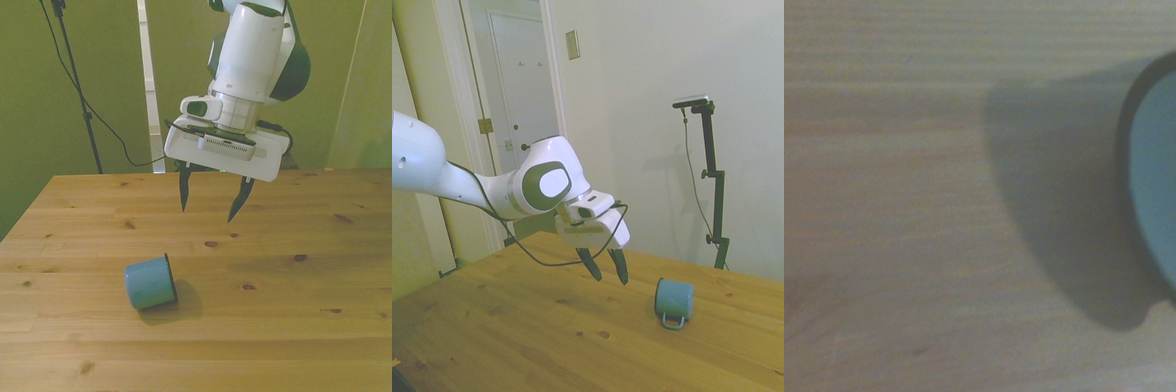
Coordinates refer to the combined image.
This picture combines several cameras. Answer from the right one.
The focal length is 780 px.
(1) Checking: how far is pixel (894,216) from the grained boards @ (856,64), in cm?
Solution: Roughly 5.6 cm in a straight line.
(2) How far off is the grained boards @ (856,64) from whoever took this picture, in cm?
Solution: The depth is 27.7 cm.
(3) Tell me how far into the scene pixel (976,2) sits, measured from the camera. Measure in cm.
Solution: Its depth is about 29.4 cm.
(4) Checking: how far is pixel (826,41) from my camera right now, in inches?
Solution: Close to 10.9 in.
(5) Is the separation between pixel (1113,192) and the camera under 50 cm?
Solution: Yes.
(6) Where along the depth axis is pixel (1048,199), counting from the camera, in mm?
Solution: About 282 mm.
